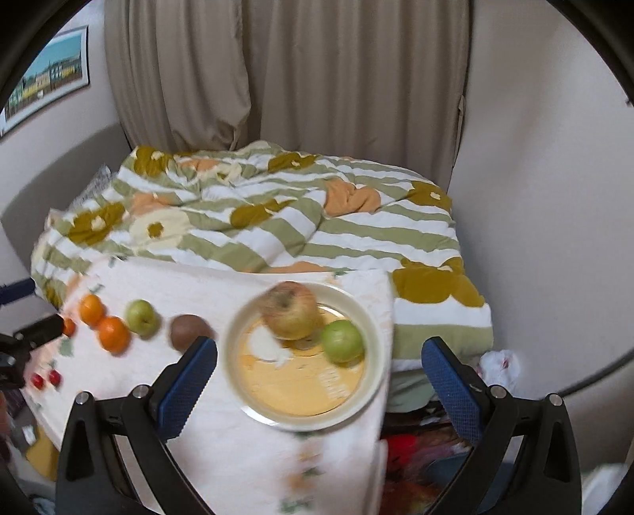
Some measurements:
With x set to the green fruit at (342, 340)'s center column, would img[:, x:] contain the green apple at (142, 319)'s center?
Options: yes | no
no
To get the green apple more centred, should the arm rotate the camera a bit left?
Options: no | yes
yes
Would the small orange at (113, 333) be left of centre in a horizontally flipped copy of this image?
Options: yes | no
no
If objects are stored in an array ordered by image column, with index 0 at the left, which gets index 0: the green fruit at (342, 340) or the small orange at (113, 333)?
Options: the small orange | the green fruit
the small orange
